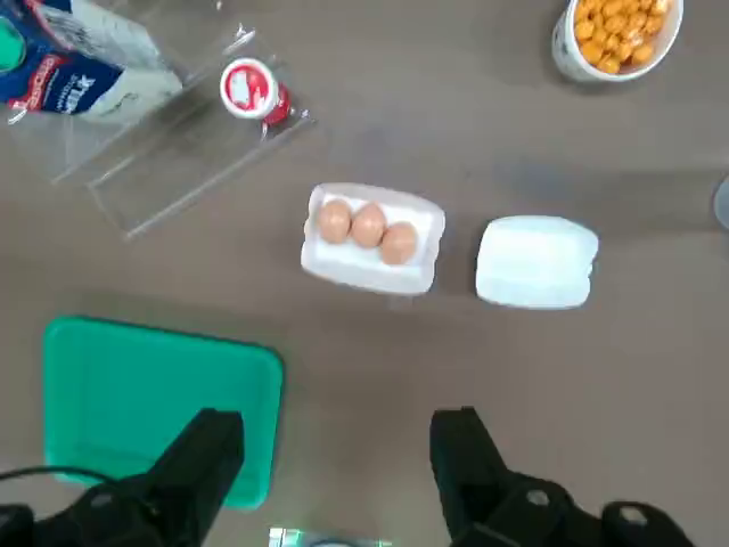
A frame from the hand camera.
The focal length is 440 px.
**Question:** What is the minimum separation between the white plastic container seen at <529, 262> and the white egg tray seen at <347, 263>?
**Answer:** about 5.4 cm

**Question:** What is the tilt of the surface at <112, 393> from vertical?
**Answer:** about 90°

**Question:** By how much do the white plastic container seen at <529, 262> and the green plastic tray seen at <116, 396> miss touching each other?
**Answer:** about 28.8 cm

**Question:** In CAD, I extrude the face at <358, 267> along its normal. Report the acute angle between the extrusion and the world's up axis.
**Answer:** about 9°

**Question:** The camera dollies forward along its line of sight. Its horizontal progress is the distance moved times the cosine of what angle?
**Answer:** about 77°

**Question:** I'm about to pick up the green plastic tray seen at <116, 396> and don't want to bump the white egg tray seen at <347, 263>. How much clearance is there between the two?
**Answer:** about 13.0 cm

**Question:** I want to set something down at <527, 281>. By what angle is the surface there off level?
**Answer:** about 7°

